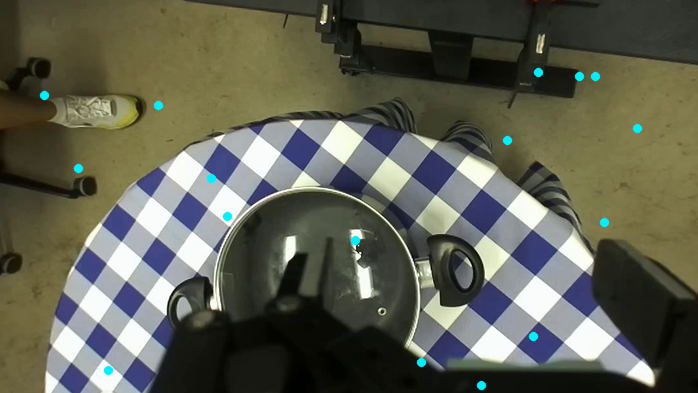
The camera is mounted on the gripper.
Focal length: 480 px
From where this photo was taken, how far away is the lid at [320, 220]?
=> 0.661 m
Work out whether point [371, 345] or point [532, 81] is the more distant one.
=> point [532, 81]
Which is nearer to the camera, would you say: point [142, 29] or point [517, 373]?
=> point [517, 373]
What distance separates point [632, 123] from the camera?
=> 1.228 m
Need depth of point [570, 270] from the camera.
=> 0.586 m
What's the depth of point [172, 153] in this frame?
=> 1.545 m
